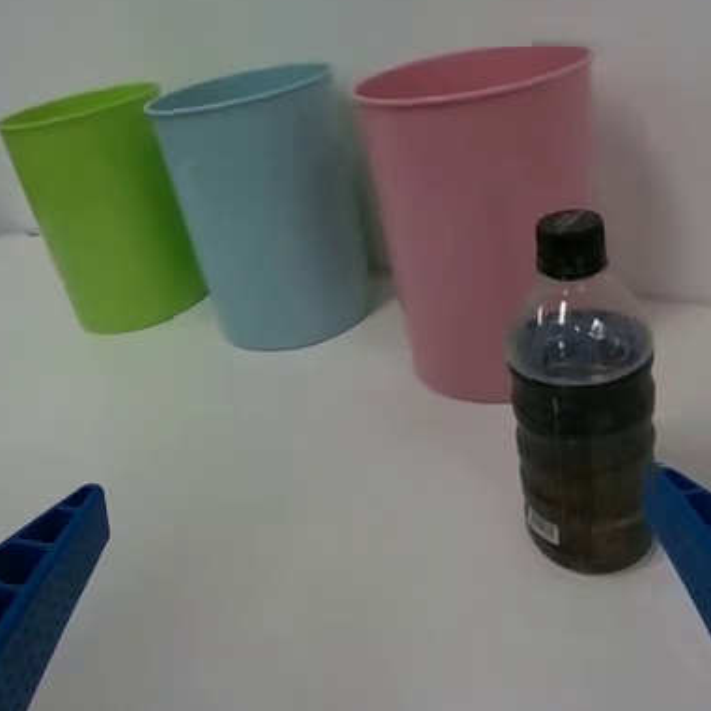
distant one of the pink bin at pixel <484, 211>, the bottle at pixel <583, 424>: the pink bin
the bottle at pixel <583, 424> width estimate: 65 millimeters
